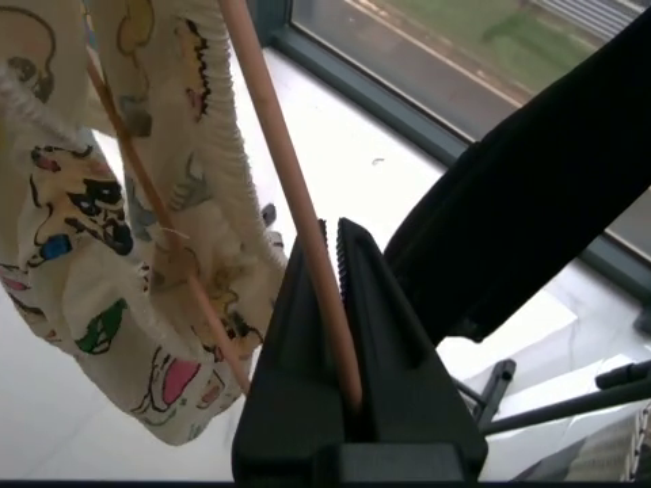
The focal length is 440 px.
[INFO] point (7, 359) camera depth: 90.8 cm
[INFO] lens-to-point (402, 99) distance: 141.6 cm
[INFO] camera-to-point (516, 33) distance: 106.9 cm
